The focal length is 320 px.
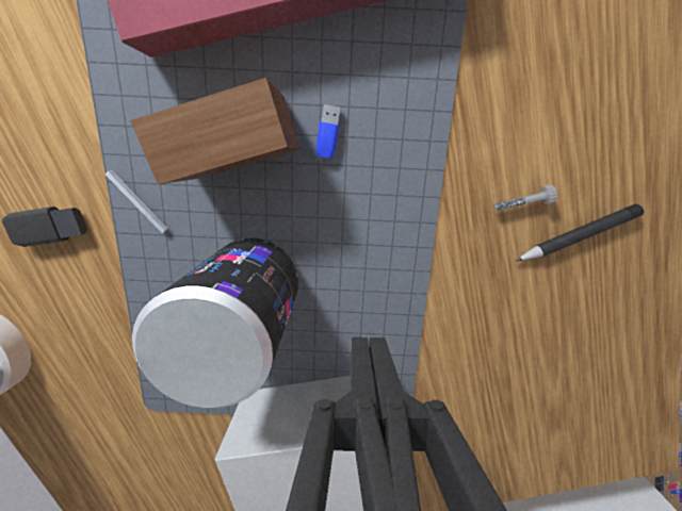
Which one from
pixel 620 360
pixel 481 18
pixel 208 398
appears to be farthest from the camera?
pixel 620 360

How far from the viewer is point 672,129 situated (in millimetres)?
233

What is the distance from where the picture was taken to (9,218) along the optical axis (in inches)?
9.69

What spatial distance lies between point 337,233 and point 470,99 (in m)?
0.138

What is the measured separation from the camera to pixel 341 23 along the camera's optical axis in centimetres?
21.4

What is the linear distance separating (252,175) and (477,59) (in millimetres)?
182

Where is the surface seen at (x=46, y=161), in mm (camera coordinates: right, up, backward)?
(-228, 73, -245)

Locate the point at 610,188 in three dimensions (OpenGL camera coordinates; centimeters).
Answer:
(20.9, 5.2, -24.6)

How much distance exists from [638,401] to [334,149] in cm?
37.1

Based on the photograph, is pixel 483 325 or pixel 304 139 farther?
pixel 483 325

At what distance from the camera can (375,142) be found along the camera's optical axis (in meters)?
0.236

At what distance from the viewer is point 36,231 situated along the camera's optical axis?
24.9 cm

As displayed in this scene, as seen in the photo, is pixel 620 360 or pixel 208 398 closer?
pixel 208 398

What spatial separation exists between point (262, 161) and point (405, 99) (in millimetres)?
114

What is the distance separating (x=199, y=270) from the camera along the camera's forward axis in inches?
7.16

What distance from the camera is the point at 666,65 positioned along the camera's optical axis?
0.221 metres

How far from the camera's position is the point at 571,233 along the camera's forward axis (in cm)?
24.8
